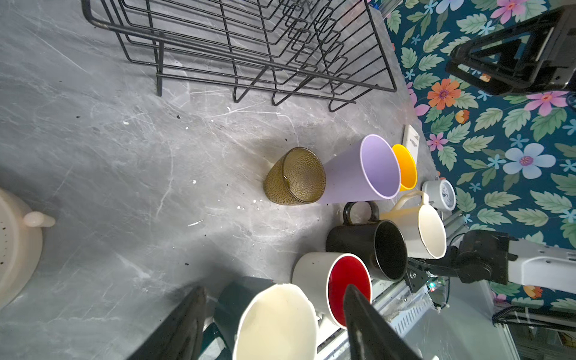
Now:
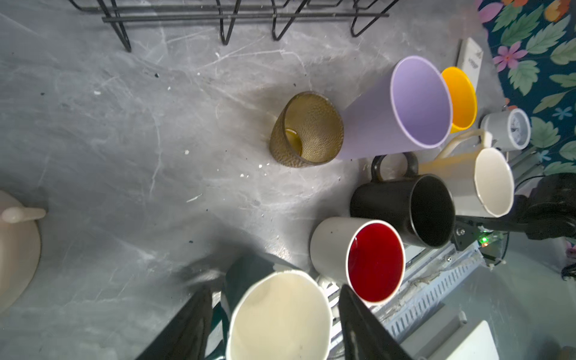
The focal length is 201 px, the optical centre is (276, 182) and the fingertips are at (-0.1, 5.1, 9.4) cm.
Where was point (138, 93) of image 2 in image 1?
[160, 128]
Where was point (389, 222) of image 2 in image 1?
[358, 256]
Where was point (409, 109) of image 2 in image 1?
[372, 169]
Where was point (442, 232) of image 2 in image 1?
[399, 267]
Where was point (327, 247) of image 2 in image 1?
[309, 276]
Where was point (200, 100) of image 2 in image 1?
[211, 141]
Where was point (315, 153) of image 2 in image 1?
[302, 194]
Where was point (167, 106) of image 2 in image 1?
[183, 142]
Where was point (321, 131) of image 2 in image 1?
[307, 178]
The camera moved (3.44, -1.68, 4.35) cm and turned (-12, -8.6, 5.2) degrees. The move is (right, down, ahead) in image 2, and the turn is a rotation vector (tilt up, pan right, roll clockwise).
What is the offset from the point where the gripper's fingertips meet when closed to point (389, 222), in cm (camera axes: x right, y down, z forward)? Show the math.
Same point in image 1: (358, 256)
Lens distortion: small, but non-square pixels can throw off triangulation
Estimated depth ≈ 24.6 cm
Right of the camera ≈ 13.9 cm
Down from the camera ≈ 4.7 cm
Offset = (right, down, depth) - fingertips = (13.9, 4.7, 24.6) - (-0.1, 5.1, 9.4) = (14.0, -0.4, 15.2) cm
If I closed now, would that point be between the fingertips? no
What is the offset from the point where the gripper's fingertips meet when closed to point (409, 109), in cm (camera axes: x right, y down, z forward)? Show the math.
Same point in image 1: (372, 169)
Lens distortion: small
Corrected for the turn = (372, 169) rotated by (12, 8.6, -5.2) degrees = (414, 111)
Disparity in x = 414 - 409 = 5 px, too small to triangulate
Estimated depth ≈ 23.9 cm
Right of the camera ≈ 15.8 cm
Down from the camera ≈ -8.2 cm
Offset = (right, down, depth) - fingertips = (15.8, -8.2, 23.9) - (-0.1, 5.1, 9.4) = (15.9, -13.3, 14.5) cm
If I closed now, would that point be between the fingertips? no
